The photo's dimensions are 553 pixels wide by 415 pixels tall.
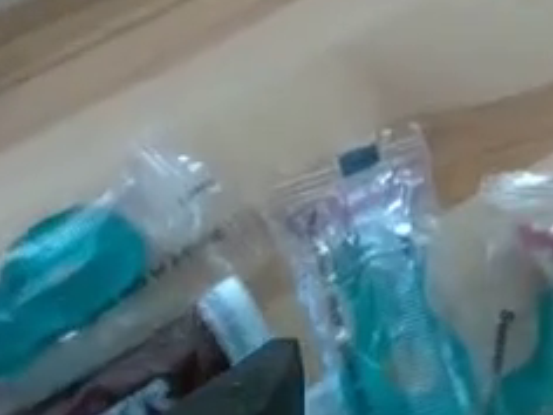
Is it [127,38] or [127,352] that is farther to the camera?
[127,38]

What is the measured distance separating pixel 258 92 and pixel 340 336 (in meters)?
0.060

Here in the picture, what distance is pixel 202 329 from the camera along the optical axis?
15.5 cm

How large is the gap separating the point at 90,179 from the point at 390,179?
0.067m

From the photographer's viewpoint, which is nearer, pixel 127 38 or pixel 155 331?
pixel 155 331

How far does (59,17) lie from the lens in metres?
0.185

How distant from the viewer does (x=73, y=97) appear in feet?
0.592

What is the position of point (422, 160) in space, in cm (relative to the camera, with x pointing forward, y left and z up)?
(16.6, -3.3, 1.0)

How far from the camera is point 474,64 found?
16.8cm

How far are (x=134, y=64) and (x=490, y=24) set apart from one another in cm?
8.1

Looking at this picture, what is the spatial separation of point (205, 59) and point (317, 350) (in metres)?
0.071

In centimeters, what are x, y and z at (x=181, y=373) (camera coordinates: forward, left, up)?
(15.2, 1.8, -3.3)

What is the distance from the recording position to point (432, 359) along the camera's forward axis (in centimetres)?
14.2

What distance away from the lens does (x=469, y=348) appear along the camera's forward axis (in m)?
0.154

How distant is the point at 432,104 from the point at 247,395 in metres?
0.101

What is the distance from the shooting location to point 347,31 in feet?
0.571

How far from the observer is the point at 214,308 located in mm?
157

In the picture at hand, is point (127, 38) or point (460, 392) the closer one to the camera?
point (460, 392)

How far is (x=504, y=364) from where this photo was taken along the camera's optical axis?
0.489 feet

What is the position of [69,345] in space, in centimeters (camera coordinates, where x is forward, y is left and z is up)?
(15.9, 4.2, -2.8)

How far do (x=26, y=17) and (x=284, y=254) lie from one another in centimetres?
8.3
